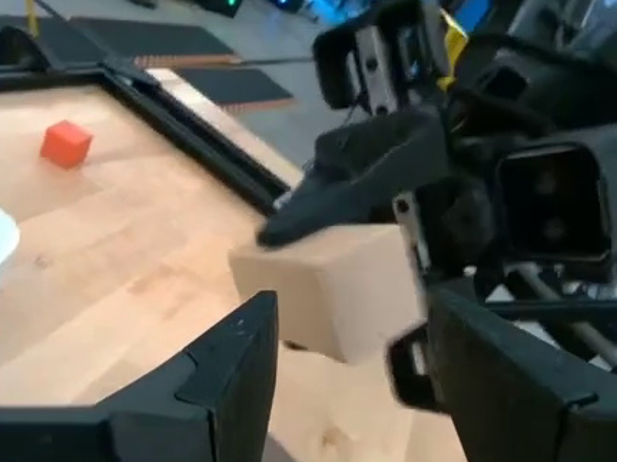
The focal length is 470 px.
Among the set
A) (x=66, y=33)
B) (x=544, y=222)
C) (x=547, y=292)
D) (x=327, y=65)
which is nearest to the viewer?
(x=544, y=222)

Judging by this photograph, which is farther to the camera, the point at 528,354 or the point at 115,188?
the point at 115,188

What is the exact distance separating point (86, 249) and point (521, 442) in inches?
14.97

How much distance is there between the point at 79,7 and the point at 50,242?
299.7cm

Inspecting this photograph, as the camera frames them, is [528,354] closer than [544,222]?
Yes

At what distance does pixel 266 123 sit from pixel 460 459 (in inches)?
105.76

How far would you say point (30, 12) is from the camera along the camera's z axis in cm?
104.7

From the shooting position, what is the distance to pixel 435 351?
0.099m

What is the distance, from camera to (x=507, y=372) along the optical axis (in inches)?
2.76

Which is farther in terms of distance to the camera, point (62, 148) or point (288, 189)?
point (288, 189)

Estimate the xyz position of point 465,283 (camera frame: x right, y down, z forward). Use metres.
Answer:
(0.064, 0.022, 0.190)

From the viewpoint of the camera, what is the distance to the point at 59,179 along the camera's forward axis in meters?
0.425

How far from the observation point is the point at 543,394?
6.2 centimetres

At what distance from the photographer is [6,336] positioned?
29.2 centimetres

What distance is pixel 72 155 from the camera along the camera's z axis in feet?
1.428

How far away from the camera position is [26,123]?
45.5 centimetres

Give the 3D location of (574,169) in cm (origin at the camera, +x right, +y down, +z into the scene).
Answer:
(9.9, -2.3, 17.3)

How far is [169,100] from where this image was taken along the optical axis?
0.618m

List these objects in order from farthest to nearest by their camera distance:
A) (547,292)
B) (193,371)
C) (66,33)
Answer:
(66,33), (547,292), (193,371)

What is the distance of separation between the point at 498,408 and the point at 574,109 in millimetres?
203

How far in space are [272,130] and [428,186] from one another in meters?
2.792

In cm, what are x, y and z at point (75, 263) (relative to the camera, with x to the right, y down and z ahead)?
(-18.5, 2.6, 36.4)

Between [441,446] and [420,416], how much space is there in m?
0.032
